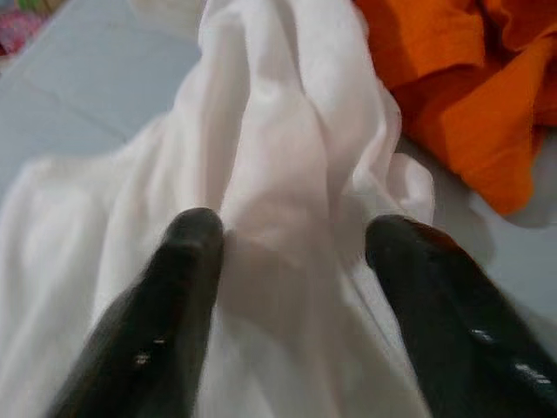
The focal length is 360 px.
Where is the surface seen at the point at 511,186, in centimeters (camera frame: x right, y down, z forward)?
(8.4, -0.9, 12.9)

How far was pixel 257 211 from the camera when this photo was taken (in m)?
0.110

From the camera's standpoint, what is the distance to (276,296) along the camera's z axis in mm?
99

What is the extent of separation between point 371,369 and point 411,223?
0.041 metres

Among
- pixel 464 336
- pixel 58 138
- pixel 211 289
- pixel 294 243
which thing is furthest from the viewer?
pixel 58 138

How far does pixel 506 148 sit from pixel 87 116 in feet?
0.919

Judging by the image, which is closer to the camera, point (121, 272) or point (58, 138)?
point (121, 272)

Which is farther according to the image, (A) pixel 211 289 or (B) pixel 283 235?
(B) pixel 283 235

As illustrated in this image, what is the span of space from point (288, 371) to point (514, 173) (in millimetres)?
106

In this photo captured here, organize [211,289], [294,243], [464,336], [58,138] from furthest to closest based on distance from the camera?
[58,138] → [294,243] → [211,289] → [464,336]

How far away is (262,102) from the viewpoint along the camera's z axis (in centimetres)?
13.5

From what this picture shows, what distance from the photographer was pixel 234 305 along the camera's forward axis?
0.097 m

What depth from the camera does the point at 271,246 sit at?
0.343 feet

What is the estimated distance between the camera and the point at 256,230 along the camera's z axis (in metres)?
0.106

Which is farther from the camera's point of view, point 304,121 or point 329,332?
point 304,121

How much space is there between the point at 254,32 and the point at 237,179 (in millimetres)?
71

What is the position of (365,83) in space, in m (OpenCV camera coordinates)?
(0.031, -0.048, 0.133)

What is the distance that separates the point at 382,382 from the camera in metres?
0.093

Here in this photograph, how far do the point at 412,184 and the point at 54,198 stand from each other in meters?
0.154

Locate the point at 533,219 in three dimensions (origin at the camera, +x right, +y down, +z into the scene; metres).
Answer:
(0.093, 0.003, 0.131)

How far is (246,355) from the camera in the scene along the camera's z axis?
0.093 metres

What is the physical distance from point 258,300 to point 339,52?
100mm

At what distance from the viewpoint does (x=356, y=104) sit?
0.430 feet
